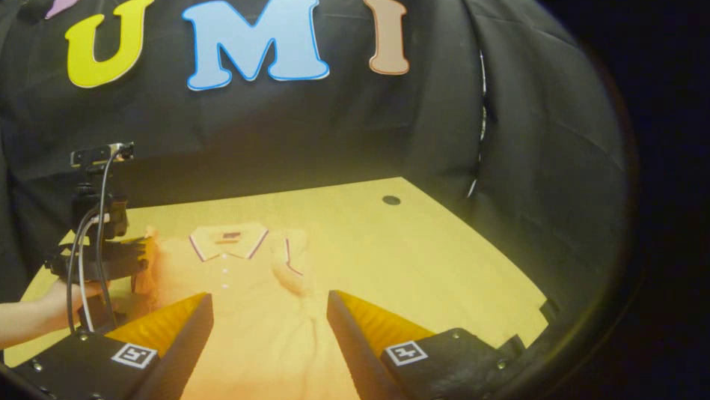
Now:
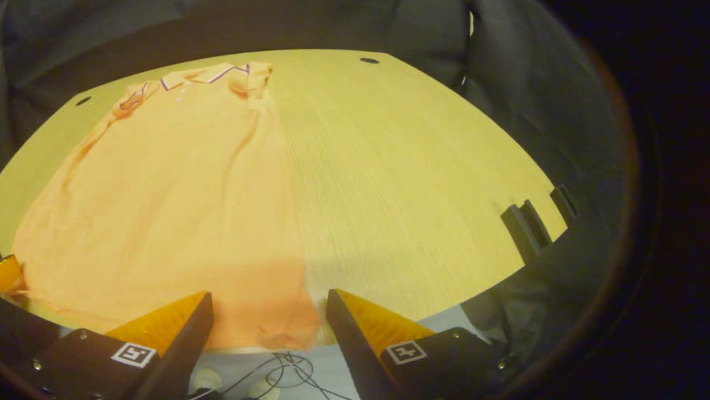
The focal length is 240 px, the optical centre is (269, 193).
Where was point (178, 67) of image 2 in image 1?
[203, 214]
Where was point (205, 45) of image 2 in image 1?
[227, 183]
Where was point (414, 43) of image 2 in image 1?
[429, 163]
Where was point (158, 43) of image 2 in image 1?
[175, 176]
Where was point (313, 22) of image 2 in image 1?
[337, 157]
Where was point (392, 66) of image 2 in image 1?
[410, 203]
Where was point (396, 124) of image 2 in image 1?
[430, 307]
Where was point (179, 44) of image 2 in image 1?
[199, 180]
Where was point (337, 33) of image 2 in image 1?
[358, 165]
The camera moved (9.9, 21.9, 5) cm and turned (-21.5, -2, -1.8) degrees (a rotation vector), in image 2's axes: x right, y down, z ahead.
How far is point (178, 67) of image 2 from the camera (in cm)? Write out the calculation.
In image 1: (203, 214)
Lens distortion: too large to triangulate
Depth ≈ 56.7 cm
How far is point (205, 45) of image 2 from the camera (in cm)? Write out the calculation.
In image 1: (227, 183)
Lens distortion: too large to triangulate
Depth ≈ 56.1 cm
